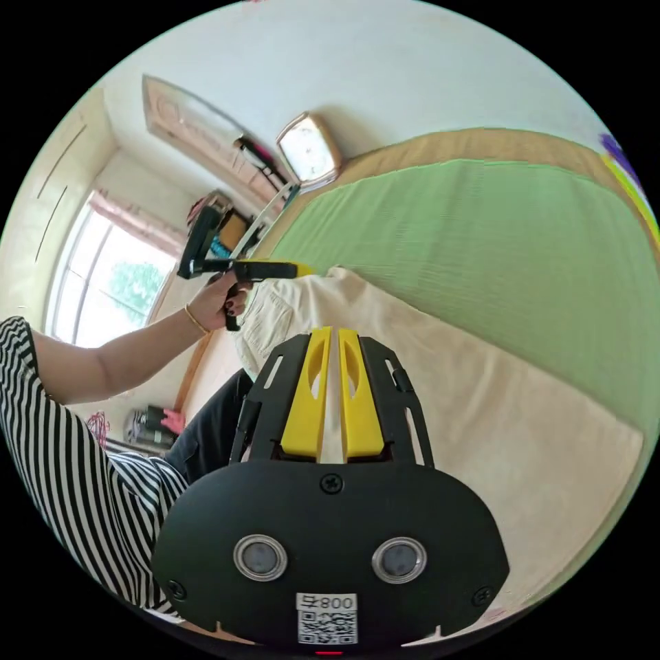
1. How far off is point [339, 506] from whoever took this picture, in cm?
3.9 cm
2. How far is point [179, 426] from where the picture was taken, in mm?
2533 mm
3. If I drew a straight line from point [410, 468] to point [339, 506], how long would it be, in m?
0.023 m
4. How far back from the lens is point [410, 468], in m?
0.047 m
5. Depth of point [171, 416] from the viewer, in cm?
252.8 cm
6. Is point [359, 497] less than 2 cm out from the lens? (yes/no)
no
